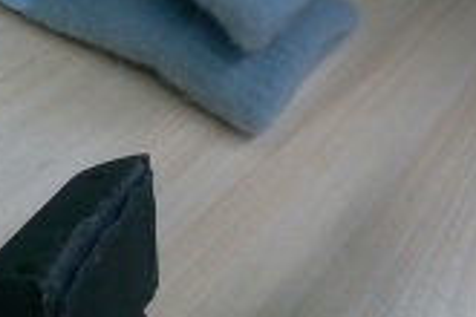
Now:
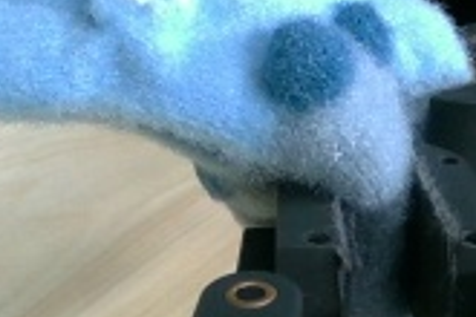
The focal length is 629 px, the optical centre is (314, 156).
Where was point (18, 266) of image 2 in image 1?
out of view
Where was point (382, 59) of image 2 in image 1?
moved
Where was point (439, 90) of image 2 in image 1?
moved
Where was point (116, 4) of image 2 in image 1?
out of view
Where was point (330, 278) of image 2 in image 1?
on the gripper
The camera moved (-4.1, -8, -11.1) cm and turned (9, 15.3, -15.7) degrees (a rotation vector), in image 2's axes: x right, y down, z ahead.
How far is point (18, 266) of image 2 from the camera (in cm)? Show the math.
In image 1: out of view, so can't triangulate
Estimated depth ≈ 21.4 cm
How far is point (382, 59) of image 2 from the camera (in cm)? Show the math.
In image 1: it moved, so can't triangulate
Estimated depth ≈ 10.3 cm
